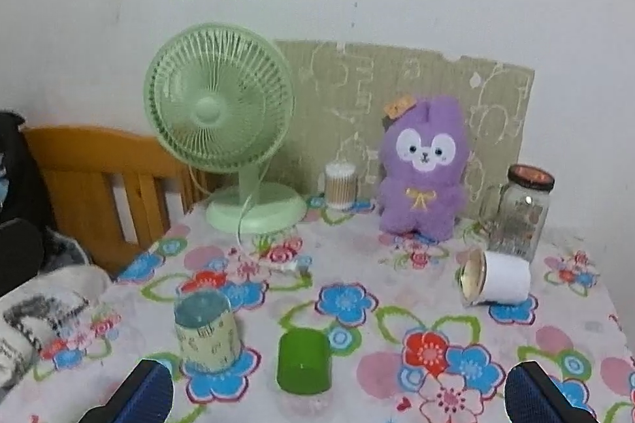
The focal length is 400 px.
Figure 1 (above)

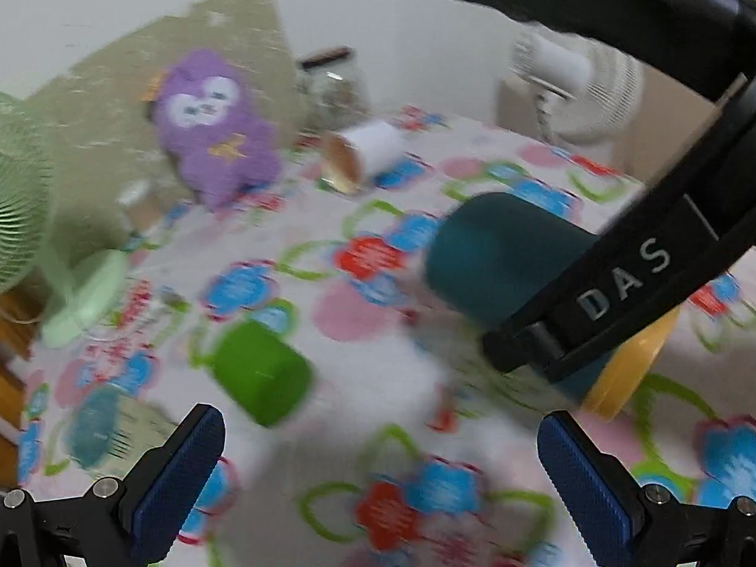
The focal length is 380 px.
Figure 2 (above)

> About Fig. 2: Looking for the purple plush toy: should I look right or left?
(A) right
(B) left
B
